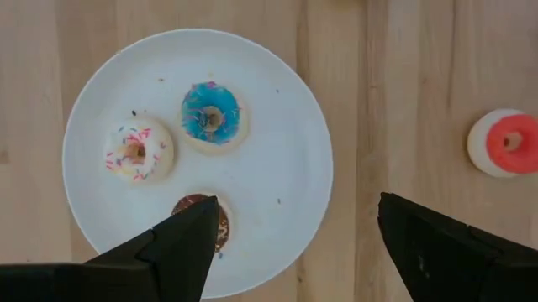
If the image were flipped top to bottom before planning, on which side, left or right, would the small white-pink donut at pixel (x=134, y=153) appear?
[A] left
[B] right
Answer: [A]
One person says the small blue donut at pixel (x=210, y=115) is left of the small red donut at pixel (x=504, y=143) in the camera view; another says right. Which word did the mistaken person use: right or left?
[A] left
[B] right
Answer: [B]
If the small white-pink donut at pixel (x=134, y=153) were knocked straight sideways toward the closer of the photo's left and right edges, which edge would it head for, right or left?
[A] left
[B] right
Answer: [A]
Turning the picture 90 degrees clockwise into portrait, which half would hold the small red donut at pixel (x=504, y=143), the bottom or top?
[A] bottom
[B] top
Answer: [A]
